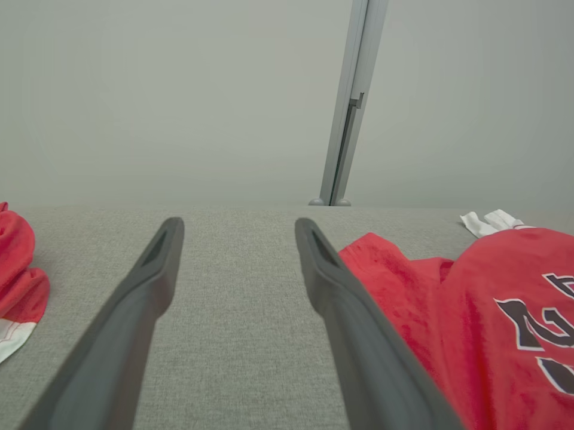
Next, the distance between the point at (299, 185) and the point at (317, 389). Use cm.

58.3 cm

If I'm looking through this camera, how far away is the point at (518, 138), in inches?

30.2 in

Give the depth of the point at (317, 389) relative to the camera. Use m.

0.200 m

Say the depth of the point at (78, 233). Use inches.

12.8 in

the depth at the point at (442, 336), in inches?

9.1 in

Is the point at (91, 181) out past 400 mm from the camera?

Yep

